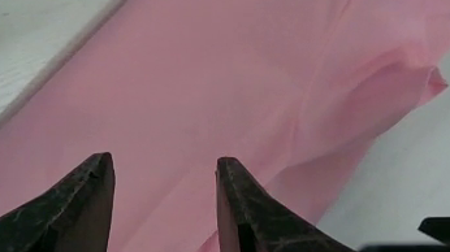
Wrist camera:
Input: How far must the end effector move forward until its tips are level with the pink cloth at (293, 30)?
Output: Approx. 14.0 centimeters.
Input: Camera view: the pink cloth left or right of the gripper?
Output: Right.
